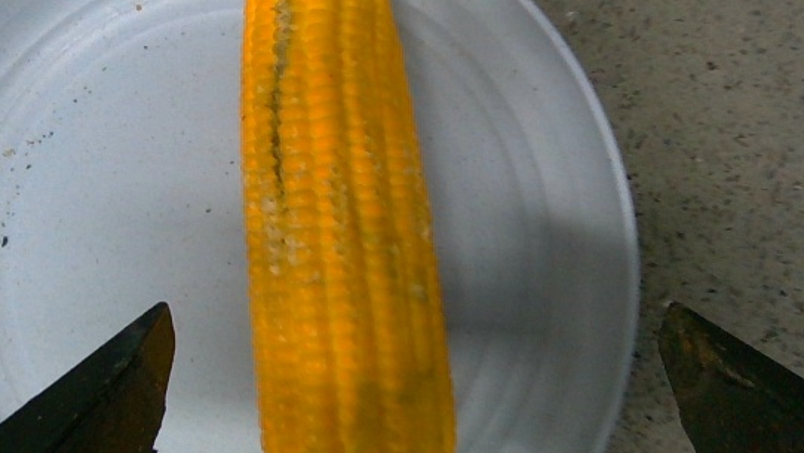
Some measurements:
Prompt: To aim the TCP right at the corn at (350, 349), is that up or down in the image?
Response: Down.

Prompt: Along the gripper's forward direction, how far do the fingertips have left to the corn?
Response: 0.7 in.

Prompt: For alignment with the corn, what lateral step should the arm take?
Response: Left 0.4 in.

